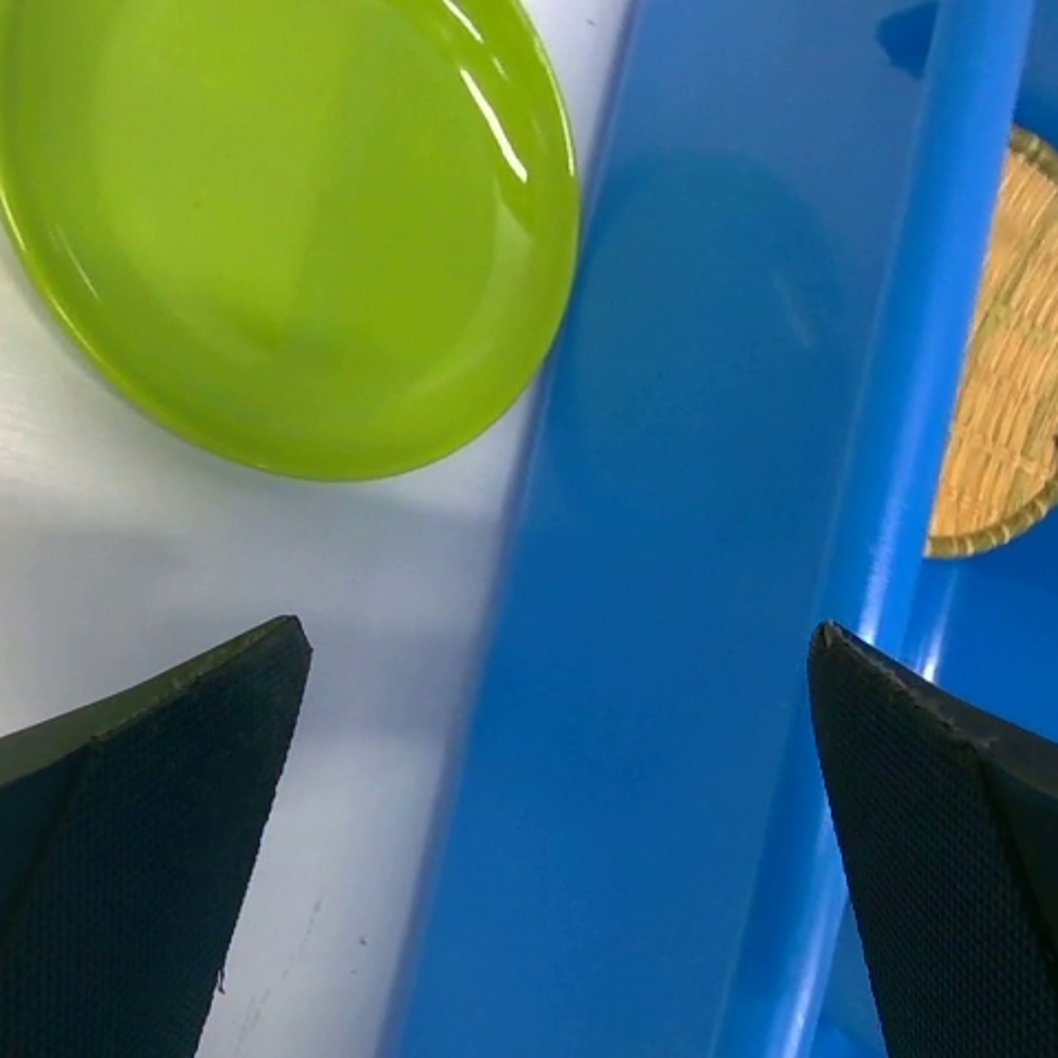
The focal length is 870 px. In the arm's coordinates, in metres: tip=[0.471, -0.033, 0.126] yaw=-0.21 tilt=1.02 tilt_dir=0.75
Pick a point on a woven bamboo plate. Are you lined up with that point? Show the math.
Woven bamboo plate: pixel (1050, 320)
Going straight down, the gripper lands at: (282, 564)
Error right in the picture ≈ 0.303 m
Error up in the picture ≈ 0.086 m
Picture right, in the arm's axes = (cos(yaw), sin(yaw)) = (cos(-0.21), sin(-0.21)) = (0.978, -0.208)
Picture up, in the arm's axes = (-sin(yaw), cos(yaw)) = (0.208, 0.978)
Move = error right · picture right + error up · picture up = 0.303 · (0.978, -0.208) + 0.086 · (0.208, 0.978) = (0.314, 0.021) m
Goal = tip + move = (0.471, -0.033) + (0.314, 0.021) = (0.785, -0.012) m
Distance to move = √(0.314² + 0.021²) = 0.315 m
Lined up (within 0.02 m)? 0.315 ≥ 0.02, so no
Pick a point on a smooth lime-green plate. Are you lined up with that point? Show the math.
Smooth lime-green plate: pixel (294, 210)
Going straight down, the gripper lands at: (282, 564)
Error right in the picture ≈ 0.001 m
Error up in the picture ≈ 0.090 m
Picture right, in the arm's axes = (cos(yaw), sin(yaw)) = (cos(-0.21), sin(-0.21)) = (0.978, -0.208)
Picture up, in the arm's axes = (-sin(yaw), cos(yaw)) = (0.208, 0.978)
Move = error right · picture right + error up · picture up = 0.001 · (0.978, -0.208) + 0.090 · (0.208, 0.978) = (0.020, 0.088) m
Goal = tip + move = (0.471, -0.033) + (0.020, 0.088) = (0.491, 0.055) m
Distance to move = √(0.020² + 0.088²) = 0.090 m
Lined up (within 0.02 m)? 0.090 ≥ 0.02, so no
